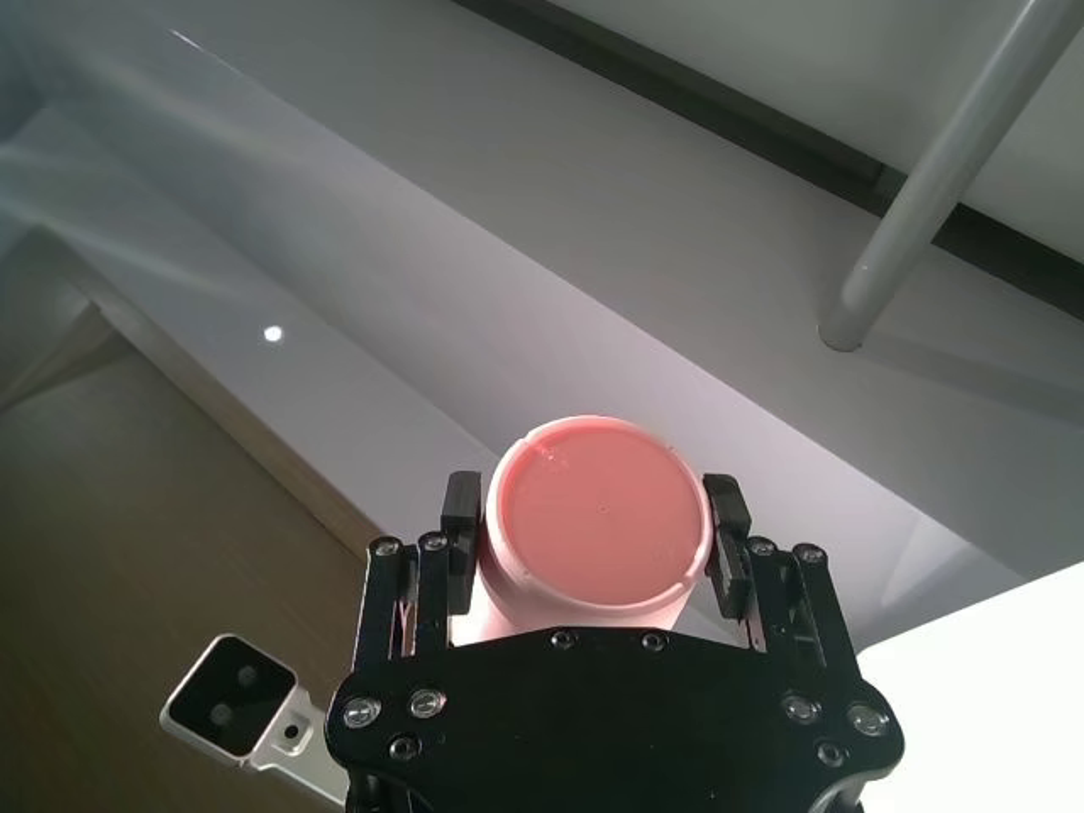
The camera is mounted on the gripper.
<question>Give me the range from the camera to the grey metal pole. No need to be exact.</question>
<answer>46 cm</answer>
